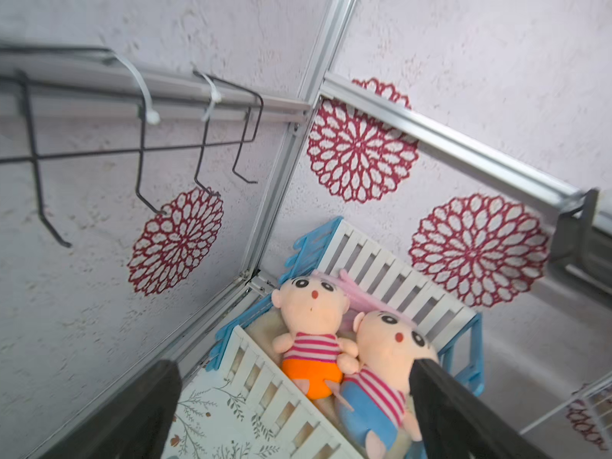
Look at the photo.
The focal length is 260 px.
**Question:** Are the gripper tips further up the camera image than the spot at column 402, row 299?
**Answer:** no

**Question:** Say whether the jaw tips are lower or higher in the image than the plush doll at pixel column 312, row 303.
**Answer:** lower

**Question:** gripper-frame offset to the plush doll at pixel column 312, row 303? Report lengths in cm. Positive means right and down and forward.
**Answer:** 1.7, 18.6, 23.8

